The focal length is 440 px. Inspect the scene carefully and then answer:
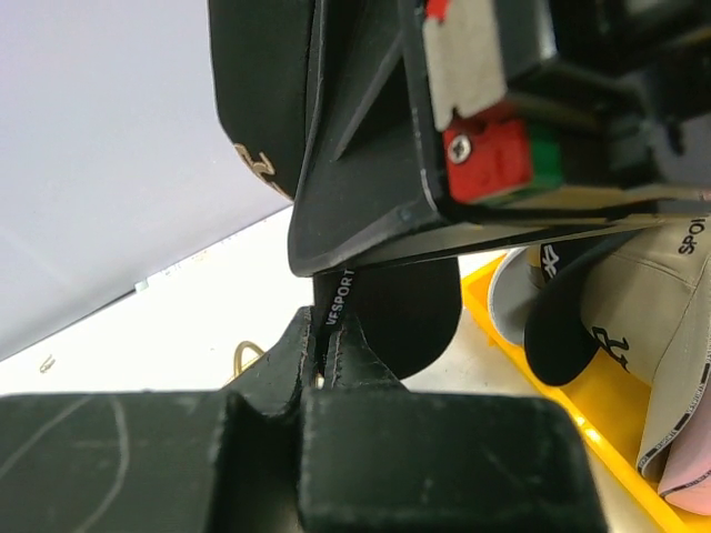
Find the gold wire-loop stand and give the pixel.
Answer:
(238, 358)

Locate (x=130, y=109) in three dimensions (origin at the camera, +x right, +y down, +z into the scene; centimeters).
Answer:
(-26.6, -19.8, 53.1)

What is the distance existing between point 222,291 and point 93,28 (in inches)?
13.88

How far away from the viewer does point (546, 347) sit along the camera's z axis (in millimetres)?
377

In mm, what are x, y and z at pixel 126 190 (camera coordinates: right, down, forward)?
(-305, -111, 597)

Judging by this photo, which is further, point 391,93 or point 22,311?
point 22,311

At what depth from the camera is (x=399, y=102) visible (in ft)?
0.224

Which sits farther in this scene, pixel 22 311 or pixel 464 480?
pixel 22 311

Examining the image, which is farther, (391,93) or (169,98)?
(169,98)

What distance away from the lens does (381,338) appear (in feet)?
0.538

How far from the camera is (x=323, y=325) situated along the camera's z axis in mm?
131

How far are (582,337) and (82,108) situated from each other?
0.604 m

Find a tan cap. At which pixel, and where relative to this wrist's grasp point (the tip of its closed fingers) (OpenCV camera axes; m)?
[657, 333], offset (0.248, 0.033, 0.188)

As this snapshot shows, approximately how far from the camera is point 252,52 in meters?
0.164

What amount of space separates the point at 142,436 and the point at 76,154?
0.621 m

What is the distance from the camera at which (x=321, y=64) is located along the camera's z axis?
86 mm

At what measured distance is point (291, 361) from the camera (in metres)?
0.096

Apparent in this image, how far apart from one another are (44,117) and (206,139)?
0.605 feet

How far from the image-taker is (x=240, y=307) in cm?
61.4
